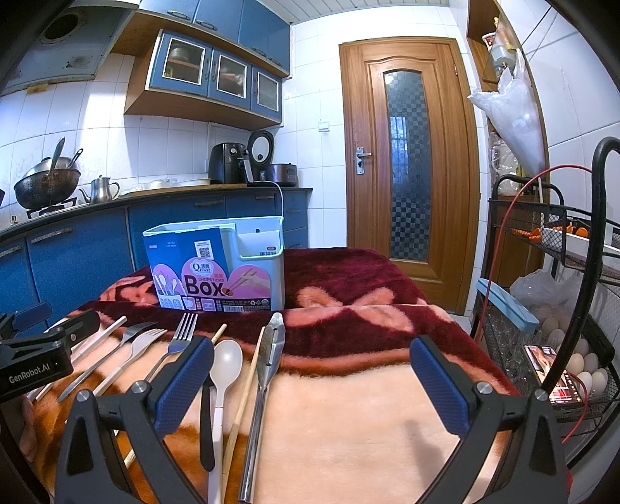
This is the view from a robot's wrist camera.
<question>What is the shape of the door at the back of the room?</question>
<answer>The door is rectangular.</answer>
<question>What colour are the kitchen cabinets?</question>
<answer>The kitchen cabinets are blue.</answer>
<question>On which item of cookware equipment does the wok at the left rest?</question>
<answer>On the stove.</answer>
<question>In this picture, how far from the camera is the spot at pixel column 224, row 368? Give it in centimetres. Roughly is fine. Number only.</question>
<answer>17</answer>
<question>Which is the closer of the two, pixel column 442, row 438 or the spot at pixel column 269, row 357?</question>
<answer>pixel column 442, row 438</answer>
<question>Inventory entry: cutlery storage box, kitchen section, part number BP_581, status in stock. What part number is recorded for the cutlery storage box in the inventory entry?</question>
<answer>The recorded part number is BP_581.</answer>
